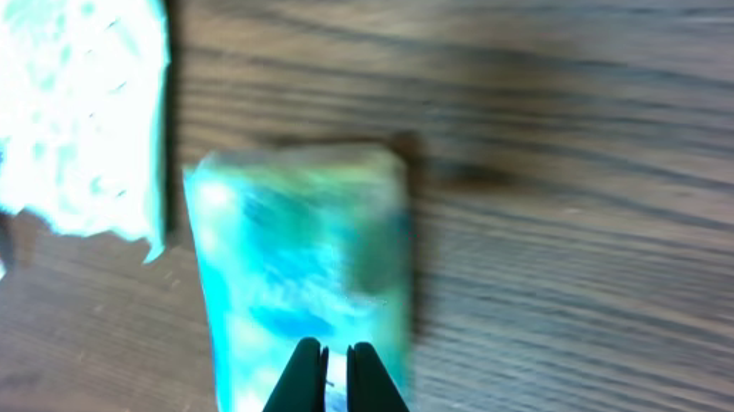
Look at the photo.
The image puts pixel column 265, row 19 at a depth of 0.13 m.
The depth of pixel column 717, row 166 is 0.11 m.
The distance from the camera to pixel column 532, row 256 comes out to 0.13 m.
